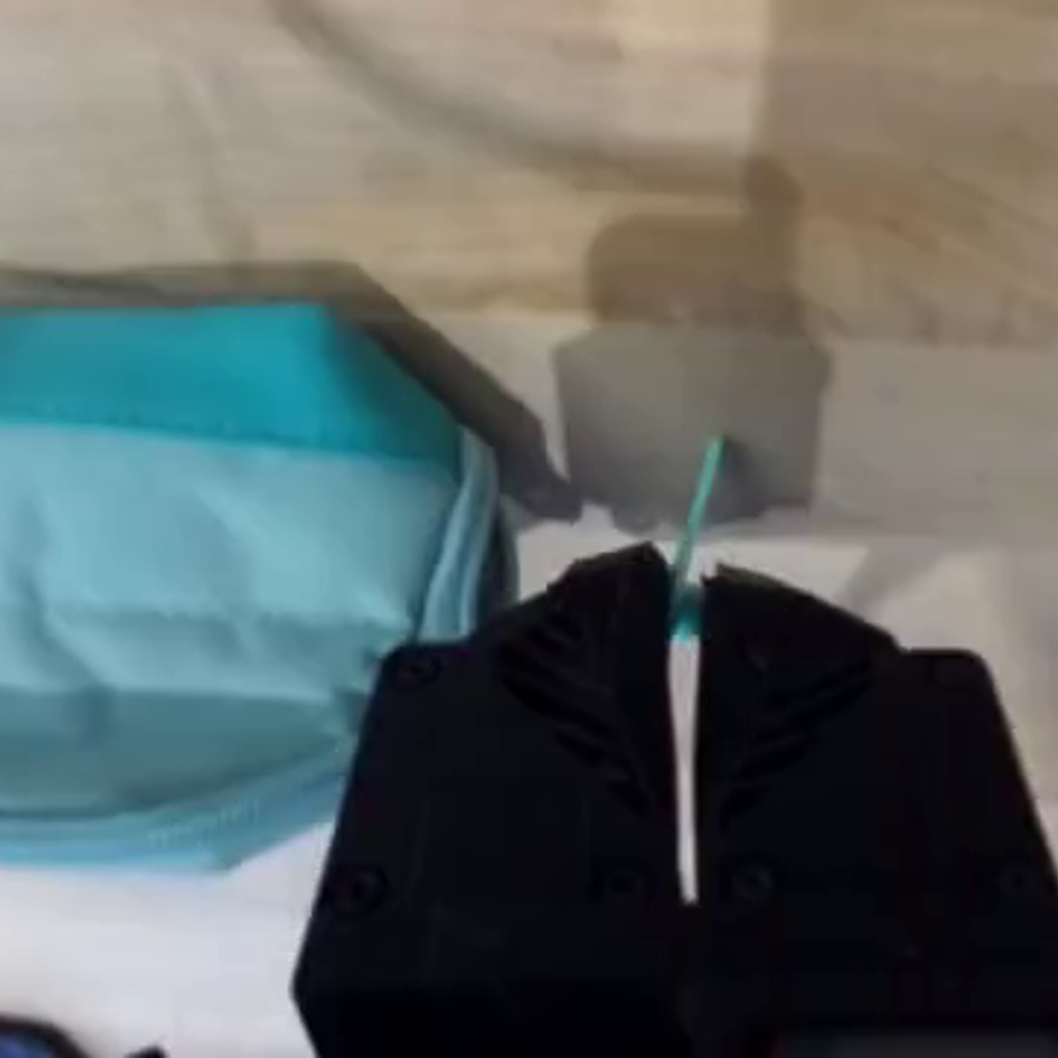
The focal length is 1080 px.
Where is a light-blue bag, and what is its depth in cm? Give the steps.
Location: (107, 524)
Edges: (110, 310), (110, 862)
Size in pixels = 862 - 310 = 552 px
True size ~ 9.2 cm
Distance from the camera = focal length * true size / size in pixels = 1080 * 9.2 / 552 = 18.0 cm
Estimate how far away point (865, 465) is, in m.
0.206
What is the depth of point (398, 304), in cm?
19.3
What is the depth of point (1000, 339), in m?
0.184
